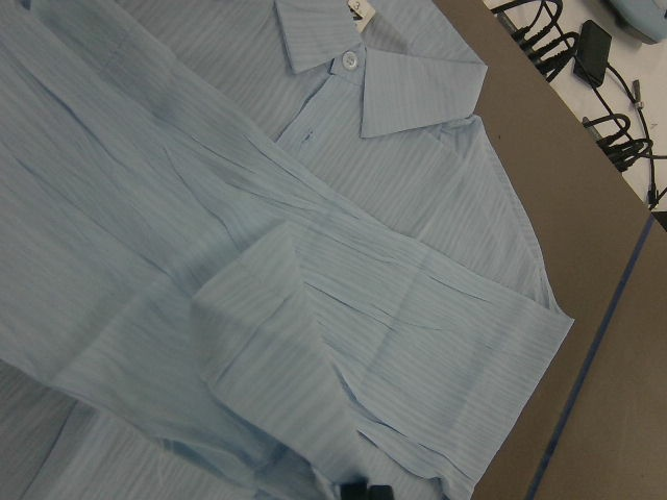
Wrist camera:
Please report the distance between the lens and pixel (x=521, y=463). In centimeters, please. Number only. 42.5
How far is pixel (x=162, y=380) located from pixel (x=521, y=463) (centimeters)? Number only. 33.0
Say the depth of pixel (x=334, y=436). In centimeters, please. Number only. 18.2
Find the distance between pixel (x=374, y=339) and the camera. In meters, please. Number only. 0.350
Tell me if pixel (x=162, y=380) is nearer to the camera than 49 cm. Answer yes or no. yes
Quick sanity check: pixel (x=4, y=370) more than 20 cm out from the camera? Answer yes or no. yes
